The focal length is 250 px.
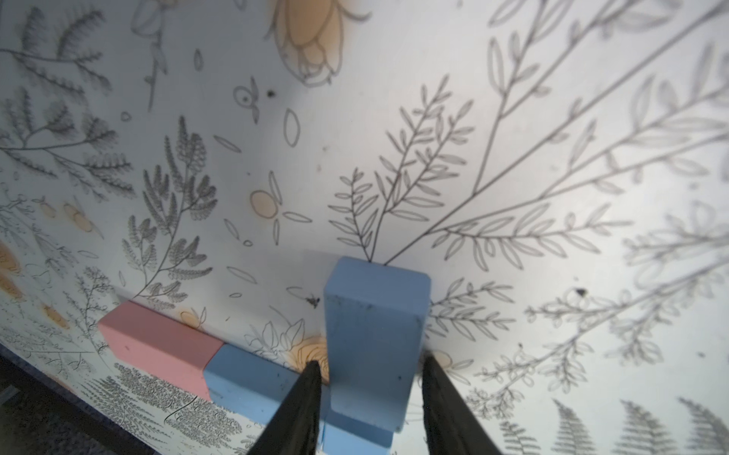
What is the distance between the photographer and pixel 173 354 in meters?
0.12

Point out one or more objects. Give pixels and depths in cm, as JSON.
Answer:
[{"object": "pink block", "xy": [158, 346], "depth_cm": 12.1}, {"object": "floral mat", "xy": [513, 118], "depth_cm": 5.2}, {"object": "light blue block", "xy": [374, 334], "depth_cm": 7.4}]

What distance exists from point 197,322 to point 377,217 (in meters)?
0.11

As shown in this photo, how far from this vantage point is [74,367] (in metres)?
0.23

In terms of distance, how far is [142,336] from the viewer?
122mm

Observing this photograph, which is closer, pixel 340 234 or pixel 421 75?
pixel 421 75

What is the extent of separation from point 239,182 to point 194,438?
0.881 feet

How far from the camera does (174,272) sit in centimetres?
11.1

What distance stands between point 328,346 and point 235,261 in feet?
0.15

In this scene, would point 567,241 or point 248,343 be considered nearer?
point 567,241

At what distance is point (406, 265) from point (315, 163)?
37 millimetres

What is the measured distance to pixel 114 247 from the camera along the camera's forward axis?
0.377ft

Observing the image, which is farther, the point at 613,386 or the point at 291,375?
the point at 291,375

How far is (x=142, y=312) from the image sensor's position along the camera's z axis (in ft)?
0.43

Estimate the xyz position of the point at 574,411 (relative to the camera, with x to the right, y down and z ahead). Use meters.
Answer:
(0.069, 0.058, 0.085)

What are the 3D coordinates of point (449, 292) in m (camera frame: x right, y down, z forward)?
(0.024, 0.019, 0.076)

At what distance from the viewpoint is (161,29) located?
6.3 cm

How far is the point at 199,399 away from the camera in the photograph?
0.581ft
